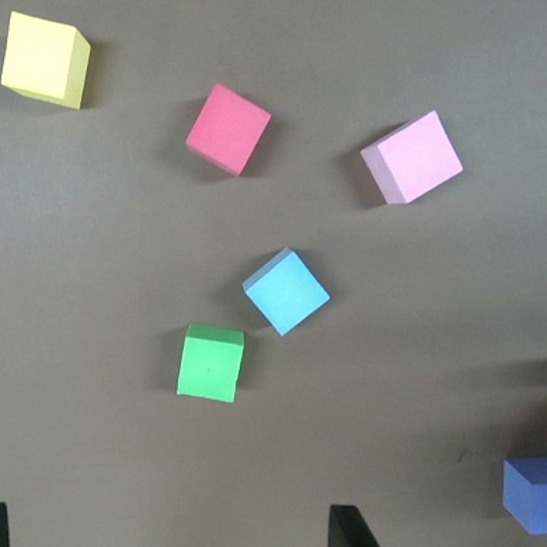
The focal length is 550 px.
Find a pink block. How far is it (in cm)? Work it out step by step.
Location: (227, 129)
Endpoints: (210, 160), (244, 99)
Size in pixels = sqrt((244 - 210)^2 + (160 - 99)^2) = 70 px
Real size: about 6.3 cm
Distance from the camera = focal length * real size / size in pixels = 550 * 6.3 / 70 = 49.5 cm
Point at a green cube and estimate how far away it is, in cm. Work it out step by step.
Location: (212, 352)
Endpoints: (205, 397), (216, 327)
Size in pixels = sqrt((216 - 205)^2 + (397 - 327)^2) = 71 px
Real size: about 7.4 cm
Distance from the camera = focal length * real size / size in pixels = 550 * 7.4 / 71 = 57.3 cm
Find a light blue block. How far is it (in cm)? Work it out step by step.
Location: (284, 289)
Endpoints: (264, 265), (306, 317)
Size in pixels = sqrt((306 - 264)^2 + (317 - 265)^2) = 67 px
Real size: about 6.5 cm
Distance from the camera = focal length * real size / size in pixels = 550 * 6.5 / 67 = 53.4 cm
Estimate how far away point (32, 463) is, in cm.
64.9
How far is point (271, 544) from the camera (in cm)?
66.5
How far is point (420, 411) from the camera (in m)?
0.62
